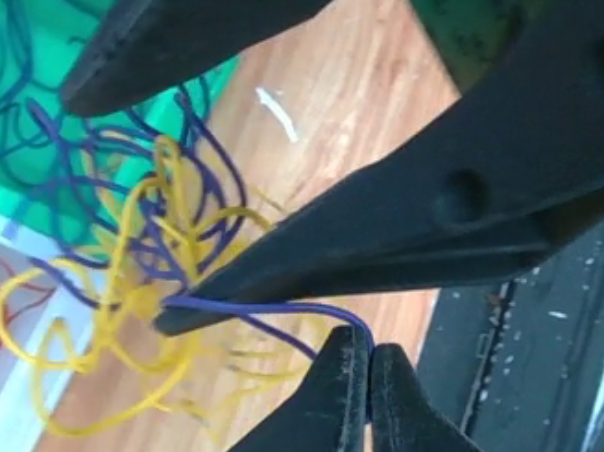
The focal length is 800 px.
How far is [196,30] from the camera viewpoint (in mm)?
163

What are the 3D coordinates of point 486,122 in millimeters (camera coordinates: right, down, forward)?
(25, -14, 106)

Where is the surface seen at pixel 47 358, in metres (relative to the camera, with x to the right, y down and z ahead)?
(-0.113, 0.060, 0.366)

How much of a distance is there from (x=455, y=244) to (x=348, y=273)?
26 millimetres

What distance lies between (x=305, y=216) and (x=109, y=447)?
30.8 centimetres

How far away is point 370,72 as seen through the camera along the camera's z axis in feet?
1.410

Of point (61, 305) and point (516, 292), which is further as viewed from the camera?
point (516, 292)

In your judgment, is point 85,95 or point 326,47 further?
point 326,47

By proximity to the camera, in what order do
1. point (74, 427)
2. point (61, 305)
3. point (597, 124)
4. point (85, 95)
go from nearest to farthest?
point (597, 124)
point (85, 95)
point (61, 305)
point (74, 427)

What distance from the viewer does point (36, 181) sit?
40.9 centimetres

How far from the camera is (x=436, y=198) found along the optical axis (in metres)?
0.115

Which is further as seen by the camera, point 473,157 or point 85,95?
point 85,95

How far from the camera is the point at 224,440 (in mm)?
407

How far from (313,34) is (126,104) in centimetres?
26.7

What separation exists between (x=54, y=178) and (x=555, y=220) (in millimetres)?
318

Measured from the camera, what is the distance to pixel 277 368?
41.2 centimetres

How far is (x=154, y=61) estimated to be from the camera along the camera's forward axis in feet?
0.546

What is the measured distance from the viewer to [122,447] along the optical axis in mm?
404

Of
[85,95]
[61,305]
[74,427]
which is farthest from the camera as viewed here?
[74,427]

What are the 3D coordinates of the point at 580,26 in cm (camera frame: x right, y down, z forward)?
(3.1, -2.2, 8.6)

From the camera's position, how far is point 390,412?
0.335ft

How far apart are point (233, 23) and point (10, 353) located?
0.280m

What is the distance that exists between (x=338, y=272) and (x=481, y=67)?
0.050 meters
